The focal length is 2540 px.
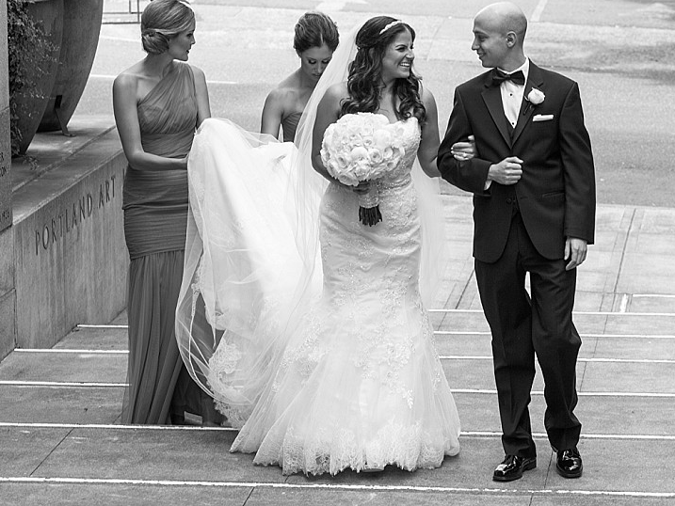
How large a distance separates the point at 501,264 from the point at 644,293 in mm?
9576

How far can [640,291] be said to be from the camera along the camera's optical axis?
20231 mm

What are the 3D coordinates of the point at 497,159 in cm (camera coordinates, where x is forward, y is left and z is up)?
(1057, -67, 39)

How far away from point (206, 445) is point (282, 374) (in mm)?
566

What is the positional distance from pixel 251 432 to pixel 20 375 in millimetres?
3750

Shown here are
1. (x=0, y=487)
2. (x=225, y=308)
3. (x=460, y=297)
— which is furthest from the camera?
(x=460, y=297)

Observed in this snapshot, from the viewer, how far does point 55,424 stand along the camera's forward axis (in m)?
12.0

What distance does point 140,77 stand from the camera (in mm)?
12884

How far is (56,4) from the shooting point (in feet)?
62.3

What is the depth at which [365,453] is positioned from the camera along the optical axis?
420 inches

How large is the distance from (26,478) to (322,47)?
175 inches

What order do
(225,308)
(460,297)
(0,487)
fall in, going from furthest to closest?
1. (460,297)
2. (225,308)
3. (0,487)

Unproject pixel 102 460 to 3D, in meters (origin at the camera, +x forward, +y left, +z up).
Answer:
(11.00, 1.02, -0.90)

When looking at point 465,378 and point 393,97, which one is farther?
point 465,378

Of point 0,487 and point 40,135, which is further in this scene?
point 40,135

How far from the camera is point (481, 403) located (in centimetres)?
1322

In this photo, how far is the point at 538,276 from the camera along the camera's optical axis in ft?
34.8

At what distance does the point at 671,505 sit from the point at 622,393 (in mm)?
3851

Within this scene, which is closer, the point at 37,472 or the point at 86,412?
the point at 37,472

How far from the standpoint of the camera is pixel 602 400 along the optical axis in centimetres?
1300

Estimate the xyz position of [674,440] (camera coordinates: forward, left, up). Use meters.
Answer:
(11.32, -1.50, -0.84)

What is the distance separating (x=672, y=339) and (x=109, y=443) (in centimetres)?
586

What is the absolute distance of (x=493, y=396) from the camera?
13483 mm
